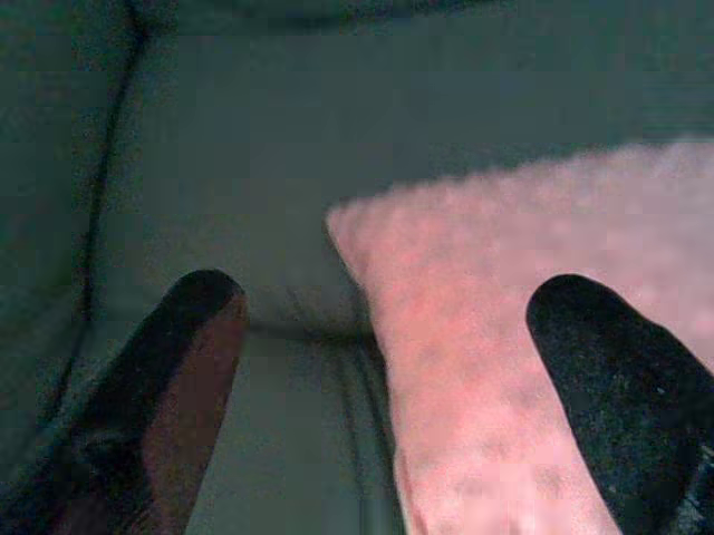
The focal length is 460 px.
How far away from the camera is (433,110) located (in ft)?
1.040

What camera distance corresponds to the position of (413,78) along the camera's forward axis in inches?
13.11

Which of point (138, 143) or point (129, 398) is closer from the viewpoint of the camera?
point (129, 398)

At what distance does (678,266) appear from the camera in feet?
0.582

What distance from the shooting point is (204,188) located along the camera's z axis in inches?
12.22

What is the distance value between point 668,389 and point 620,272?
0.132 meters

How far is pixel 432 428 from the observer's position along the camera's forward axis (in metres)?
0.180

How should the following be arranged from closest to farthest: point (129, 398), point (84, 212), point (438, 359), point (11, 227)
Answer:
1. point (129, 398)
2. point (438, 359)
3. point (11, 227)
4. point (84, 212)

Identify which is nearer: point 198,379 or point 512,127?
point 198,379

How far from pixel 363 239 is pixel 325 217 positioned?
40 millimetres

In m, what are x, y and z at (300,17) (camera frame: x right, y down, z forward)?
(-0.049, -0.201, 0.362)

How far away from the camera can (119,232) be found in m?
0.307

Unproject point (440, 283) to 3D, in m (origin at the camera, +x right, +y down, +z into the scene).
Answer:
(0.036, 0.008, 0.210)

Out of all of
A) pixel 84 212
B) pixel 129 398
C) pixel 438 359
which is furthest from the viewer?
pixel 84 212

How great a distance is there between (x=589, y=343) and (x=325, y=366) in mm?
215

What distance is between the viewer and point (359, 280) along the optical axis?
0.268 metres

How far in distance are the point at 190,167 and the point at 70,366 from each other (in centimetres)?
14.8

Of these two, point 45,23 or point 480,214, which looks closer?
point 480,214

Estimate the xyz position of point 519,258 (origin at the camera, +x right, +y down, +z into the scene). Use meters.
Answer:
(0.068, -0.004, 0.198)

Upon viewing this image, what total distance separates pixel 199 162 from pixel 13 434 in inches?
7.63

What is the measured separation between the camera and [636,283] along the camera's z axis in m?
0.177

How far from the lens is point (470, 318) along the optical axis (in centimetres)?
19.1

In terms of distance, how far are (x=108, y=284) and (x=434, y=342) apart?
22.1 cm
